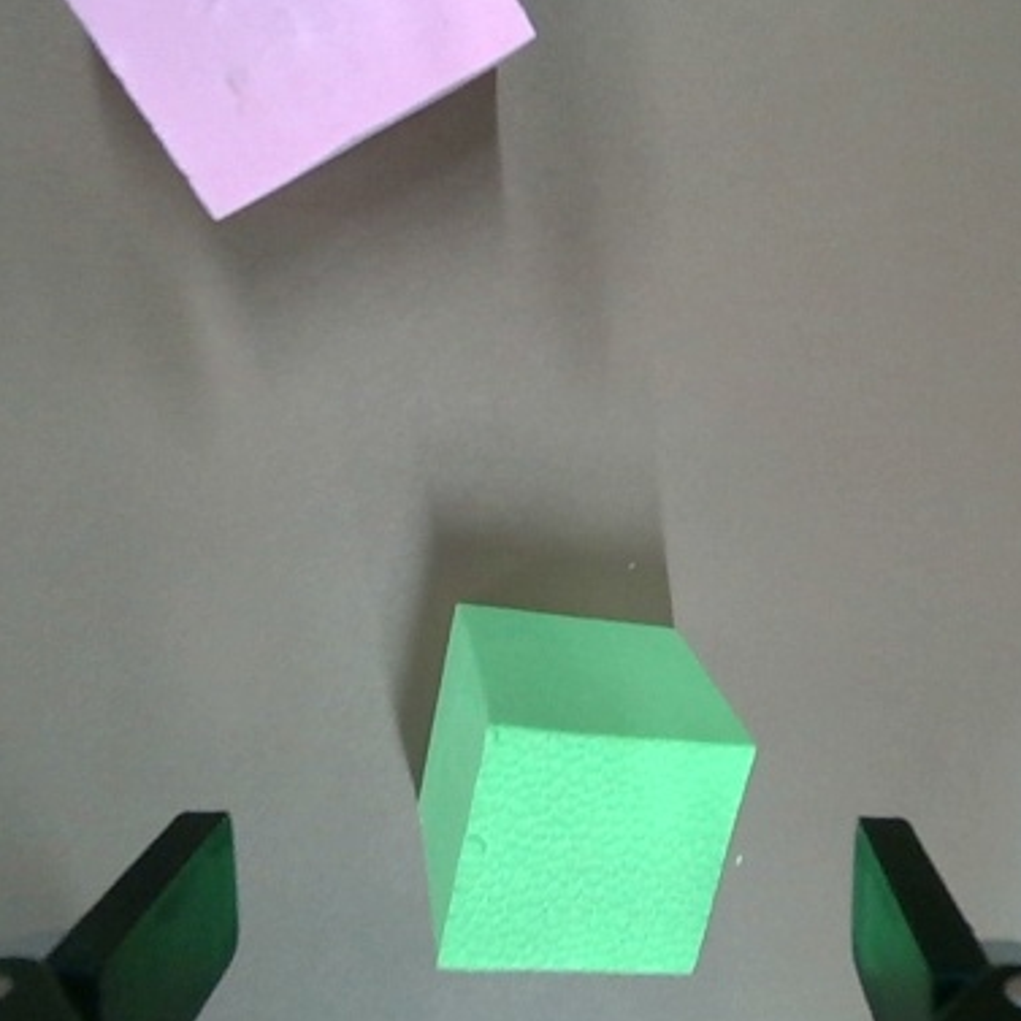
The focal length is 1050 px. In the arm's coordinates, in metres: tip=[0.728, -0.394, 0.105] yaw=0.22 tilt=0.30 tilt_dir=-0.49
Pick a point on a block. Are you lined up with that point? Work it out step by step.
Block: pixel (586, 754)
Spot straight below the gripper: (493, 699)
Offset right in the image ≈ 0.017 m
Offset up in the image ≈ -0.009 m
Image right, in the arm's axes = (cos(yaw), sin(yaw)) = (cos(0.22), sin(0.22)) = (0.976, 0.218)
Image up, in the arm's axes = (-sin(yaw), cos(yaw)) = (-0.218, 0.976)
Move = offset right × image right + offset up × image up = 0.017 × (0.976, 0.218) + (-0.009) × (-0.218, 0.976) = (0.019, -0.005) m
New position = tip + move = (0.728, -0.394) + (0.019, -0.005) = (0.747, -0.399) m
Length of the move = √(0.019² + (-0.005)²) = 0.01965 m
Lined up (within 0.02 m)? 0.01965 < 0.02, so yes
